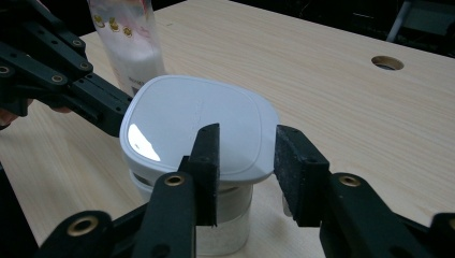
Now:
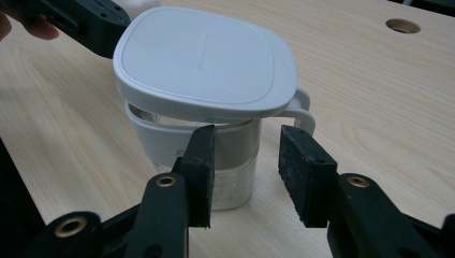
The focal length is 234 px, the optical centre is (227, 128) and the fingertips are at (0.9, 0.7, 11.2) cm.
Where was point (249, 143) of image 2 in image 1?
[243, 196]
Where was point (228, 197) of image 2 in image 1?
[224, 244]
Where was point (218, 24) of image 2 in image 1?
[214, 89]
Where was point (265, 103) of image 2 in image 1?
[253, 172]
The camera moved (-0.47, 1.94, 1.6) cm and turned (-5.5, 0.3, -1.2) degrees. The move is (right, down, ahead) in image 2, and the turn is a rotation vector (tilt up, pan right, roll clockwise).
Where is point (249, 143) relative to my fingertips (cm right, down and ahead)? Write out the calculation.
In image 1: (243, 196)
Lens distortion: small
Corrected for the turn = (243, 196) rotated by (5.5, -0.3, 1.2) degrees = (240, 173)
Parallax in y = 173 − 143 = 30 px
Pixels from centre = 173 − 128 = 45 px
Depth = (focal length × move down − pixels from centre × move ahead) / parallax = (234 × 1.94 − 45 × 1.6) / 30 = (453.96 − 72) / 30 = 381.96 / 30 = 12.7 cm
Right of the camera = (x − centre x) × depth / focal length = (249 − 227) × 12.7 / 234 = 1.2 cm
Down from the camera = (y − centre y) × depth / focal length = (143 − 128) × 12.7 / 234 = 0.8 cm
Offset = (right, down, depth) − fingertips = (1.2, 0.8, 12.7) − (0.9, 0.7, 11.2) = (0.3, 0.1, 1.5) cm
Between the fingers? maybe
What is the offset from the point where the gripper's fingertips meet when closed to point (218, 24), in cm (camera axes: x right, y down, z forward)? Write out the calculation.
In image 1: (214, 89)
Lens distortion: small
Corrected for the turn = (214, 89) rotated by (5.5, -0.3, 1.2) degrees = (214, 65)
Parallax in y = 65 − 24 = 41 px
Pixels from centre = 65 − 128 = -63 px
Depth = (focal length × move down − pixels from centre × move ahead) / parallax = (234 × 1.94 − (-63) × 1.6) / 41 = (453.96 − (-100.8)) / 41 = 554.76 / 41 = 13.5 cm
Right of the camera = (x − centre x) × depth / focal length = (218 − 227) × 13.5 / 234 = -0.5 cm
Down from the camera = (y − centre y) × depth / focal length = (24 − 128) × 13.5 / 234 = -6.0 cm
Offset = (right, down, depth) − fingertips = (-0.5, -6.0, 13.5) − (0.9, 0.7, 11.2) = (-1.4, -6.7, 2.3) cm
Between the fingers? no
